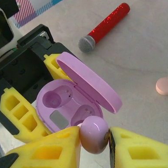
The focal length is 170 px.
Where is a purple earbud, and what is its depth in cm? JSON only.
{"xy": [94, 133], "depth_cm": 8.3}
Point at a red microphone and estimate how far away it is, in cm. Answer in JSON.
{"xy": [105, 27], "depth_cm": 52.8}
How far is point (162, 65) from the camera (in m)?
0.458
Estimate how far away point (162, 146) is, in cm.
6.7
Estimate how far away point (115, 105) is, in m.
0.109
